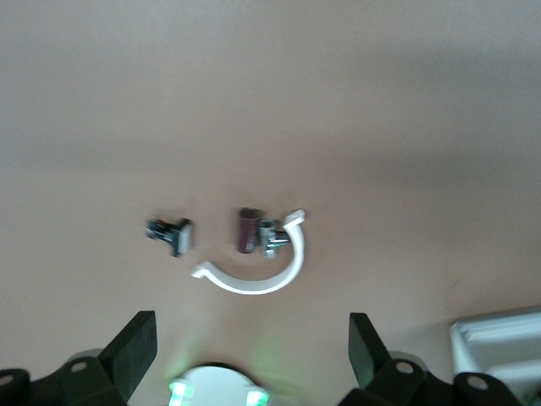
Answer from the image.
Using depth, how far is pixel (165, 93) from pixel (79, 117)?
12.6 cm
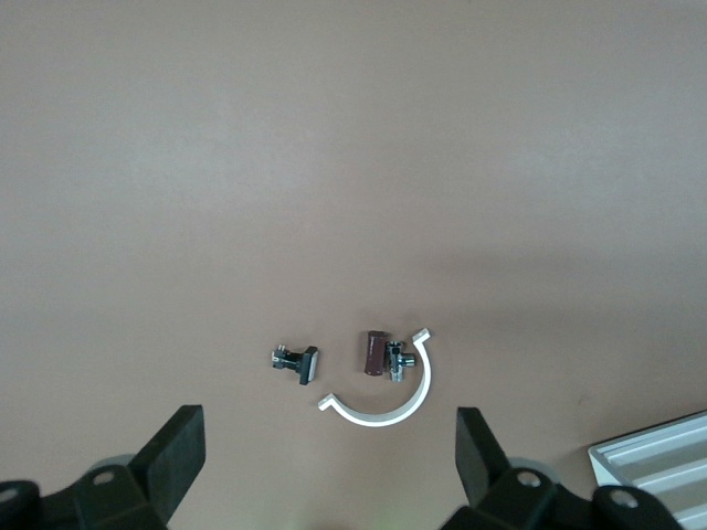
Using depth, how far is pixel (644, 200) from pixel (641, 156)?
6.3 cm
